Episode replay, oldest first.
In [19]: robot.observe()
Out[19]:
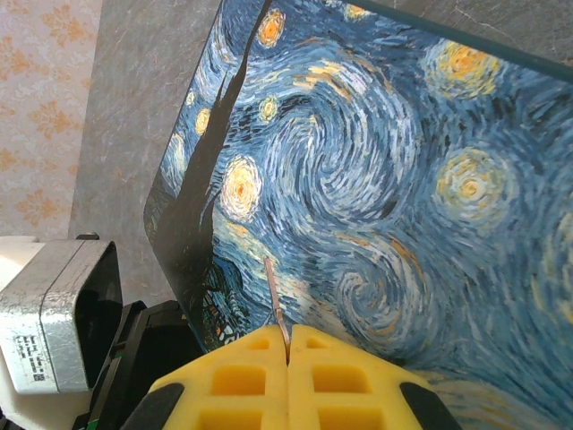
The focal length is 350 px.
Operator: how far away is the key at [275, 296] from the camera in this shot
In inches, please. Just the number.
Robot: 4.1
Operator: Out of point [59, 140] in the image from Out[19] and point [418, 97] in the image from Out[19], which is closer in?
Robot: point [418, 97] in the image from Out[19]
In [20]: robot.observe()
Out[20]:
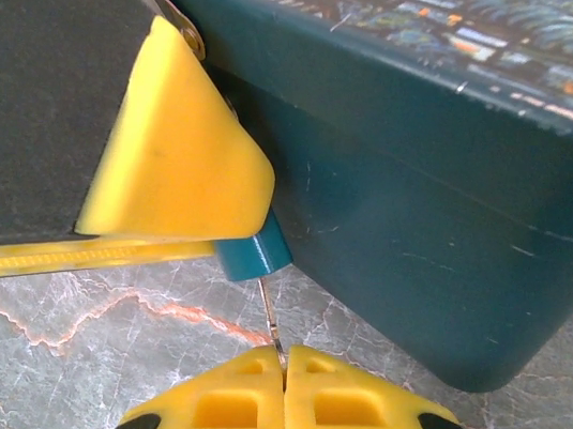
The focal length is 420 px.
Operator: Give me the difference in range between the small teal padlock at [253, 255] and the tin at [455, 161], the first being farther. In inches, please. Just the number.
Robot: 1.2
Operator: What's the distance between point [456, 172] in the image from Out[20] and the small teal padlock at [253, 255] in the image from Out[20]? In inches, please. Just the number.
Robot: 1.8
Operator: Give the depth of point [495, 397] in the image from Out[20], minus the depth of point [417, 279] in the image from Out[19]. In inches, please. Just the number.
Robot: 2.0
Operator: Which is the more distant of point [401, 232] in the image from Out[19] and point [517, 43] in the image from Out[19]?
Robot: point [517, 43] in the image from Out[19]
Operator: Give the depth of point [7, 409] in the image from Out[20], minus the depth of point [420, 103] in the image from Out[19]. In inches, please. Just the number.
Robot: 4.2
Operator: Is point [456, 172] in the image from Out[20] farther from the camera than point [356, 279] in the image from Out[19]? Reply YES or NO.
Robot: NO
